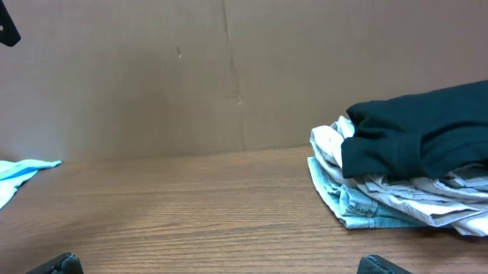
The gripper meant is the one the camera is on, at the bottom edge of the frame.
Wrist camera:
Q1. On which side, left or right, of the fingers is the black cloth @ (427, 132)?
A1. right

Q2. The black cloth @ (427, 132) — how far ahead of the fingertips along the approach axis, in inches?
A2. about 8.6 inches

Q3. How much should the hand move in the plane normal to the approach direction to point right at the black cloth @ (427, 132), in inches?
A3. 8.5 inches right and 1.1 inches down

